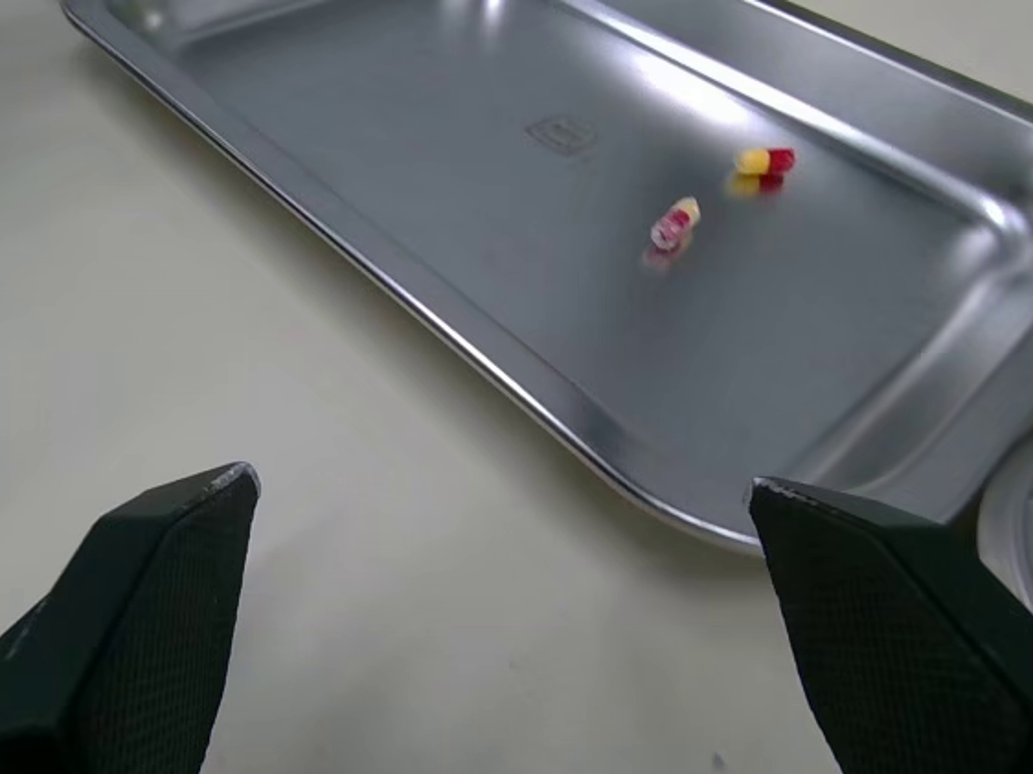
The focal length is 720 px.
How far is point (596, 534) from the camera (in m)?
0.14
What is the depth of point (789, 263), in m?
0.20
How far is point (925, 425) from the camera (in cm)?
15.9
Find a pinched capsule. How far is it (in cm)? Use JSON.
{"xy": [774, 160], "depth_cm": 22.7}
